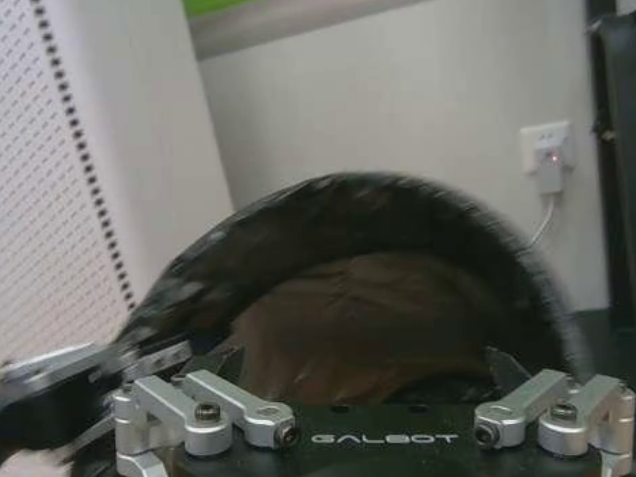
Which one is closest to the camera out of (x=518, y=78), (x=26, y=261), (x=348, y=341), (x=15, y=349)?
(x=348, y=341)

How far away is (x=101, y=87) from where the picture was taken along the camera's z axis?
2.139ft

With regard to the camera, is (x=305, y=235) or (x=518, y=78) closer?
(x=305, y=235)

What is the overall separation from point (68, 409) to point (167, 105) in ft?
2.042

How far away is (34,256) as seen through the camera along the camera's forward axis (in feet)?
2.367

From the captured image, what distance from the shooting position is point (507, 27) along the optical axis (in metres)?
0.923

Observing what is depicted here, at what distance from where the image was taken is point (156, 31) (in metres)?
0.772

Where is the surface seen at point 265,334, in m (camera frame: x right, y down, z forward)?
(-0.032, 0.059, 0.326)

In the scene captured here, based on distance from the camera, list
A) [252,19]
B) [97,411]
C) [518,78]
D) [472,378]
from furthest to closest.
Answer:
[252,19]
[518,78]
[472,378]
[97,411]

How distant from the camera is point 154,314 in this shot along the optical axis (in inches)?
11.46

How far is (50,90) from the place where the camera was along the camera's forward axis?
24.98 inches

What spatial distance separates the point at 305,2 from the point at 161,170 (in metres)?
0.497

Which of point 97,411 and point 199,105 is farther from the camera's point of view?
point 199,105

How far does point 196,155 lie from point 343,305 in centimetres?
58.3

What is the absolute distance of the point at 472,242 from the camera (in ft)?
0.772

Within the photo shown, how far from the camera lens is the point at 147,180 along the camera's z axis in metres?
0.716

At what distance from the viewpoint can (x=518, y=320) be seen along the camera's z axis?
22.8 cm

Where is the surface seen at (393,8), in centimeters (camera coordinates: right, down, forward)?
(14.0, -42.6, 97.5)

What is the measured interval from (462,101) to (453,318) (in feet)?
2.609

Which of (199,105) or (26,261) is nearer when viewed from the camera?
(26,261)

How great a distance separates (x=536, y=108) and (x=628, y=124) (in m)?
0.296

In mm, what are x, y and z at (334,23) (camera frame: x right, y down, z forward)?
(33, -413, 1019)

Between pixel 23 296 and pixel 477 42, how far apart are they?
2.768 feet
